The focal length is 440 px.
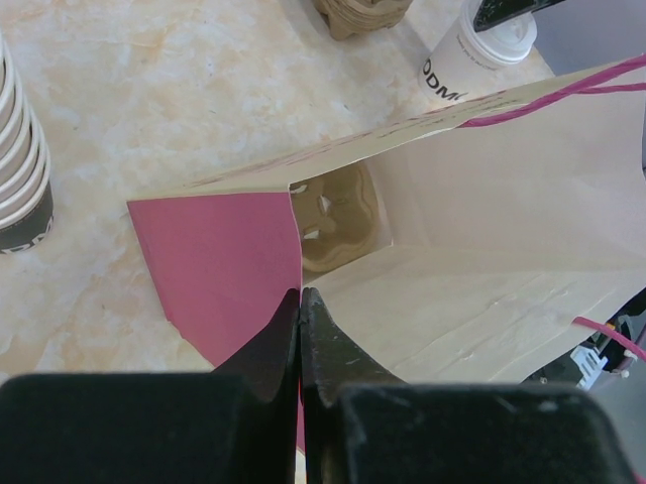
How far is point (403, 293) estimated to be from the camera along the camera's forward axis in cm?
34.2

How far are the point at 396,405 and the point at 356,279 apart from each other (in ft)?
1.19

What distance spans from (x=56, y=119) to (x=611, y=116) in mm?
427

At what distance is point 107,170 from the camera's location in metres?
0.38

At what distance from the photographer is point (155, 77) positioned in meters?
0.43

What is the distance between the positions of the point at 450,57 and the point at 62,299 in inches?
18.46

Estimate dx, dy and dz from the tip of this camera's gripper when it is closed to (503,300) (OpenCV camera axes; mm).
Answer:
(127, 20, 147)

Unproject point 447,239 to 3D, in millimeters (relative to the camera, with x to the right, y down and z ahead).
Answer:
(109, -2, 390)

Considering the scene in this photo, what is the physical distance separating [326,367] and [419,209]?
0.34m

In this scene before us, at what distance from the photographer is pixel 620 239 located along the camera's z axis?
0.952 ft

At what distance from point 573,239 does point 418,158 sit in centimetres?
13.6

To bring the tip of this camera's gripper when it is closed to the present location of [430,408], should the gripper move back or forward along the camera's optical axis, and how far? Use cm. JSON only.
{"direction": "back", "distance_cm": 11.7}

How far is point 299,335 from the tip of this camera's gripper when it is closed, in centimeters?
4.6

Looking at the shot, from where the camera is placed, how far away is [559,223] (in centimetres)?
30.7

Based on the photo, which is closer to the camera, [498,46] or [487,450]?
[487,450]

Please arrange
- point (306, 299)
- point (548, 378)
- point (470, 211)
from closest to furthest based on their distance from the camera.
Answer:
point (306, 299)
point (470, 211)
point (548, 378)

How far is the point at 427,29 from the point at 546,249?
0.41 metres

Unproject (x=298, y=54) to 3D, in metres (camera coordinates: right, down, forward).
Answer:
(-0.029, -0.217, 0.503)

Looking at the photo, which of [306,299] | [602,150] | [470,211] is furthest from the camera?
[470,211]

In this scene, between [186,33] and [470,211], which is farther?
[186,33]

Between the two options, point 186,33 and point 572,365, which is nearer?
point 186,33

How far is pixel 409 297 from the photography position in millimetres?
332

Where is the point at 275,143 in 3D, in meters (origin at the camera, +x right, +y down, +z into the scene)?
(-0.051, -0.104, 0.459)

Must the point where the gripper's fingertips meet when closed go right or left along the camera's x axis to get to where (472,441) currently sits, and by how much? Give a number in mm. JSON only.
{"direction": "right", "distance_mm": 18}

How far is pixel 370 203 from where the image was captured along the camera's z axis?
43.8 cm

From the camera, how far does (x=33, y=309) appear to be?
1.086 ft

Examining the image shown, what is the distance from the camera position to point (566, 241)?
30.8cm
